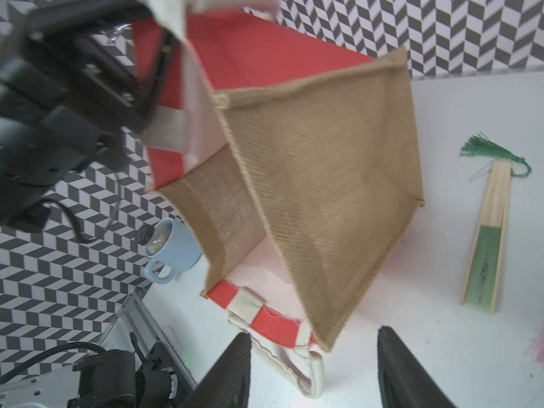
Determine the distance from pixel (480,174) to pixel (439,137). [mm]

106 mm

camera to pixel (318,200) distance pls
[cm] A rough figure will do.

16 cm

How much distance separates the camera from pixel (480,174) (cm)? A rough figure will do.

32 cm

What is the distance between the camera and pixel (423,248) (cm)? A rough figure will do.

31 cm

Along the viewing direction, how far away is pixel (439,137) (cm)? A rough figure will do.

40 cm

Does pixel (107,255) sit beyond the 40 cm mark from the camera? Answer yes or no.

yes

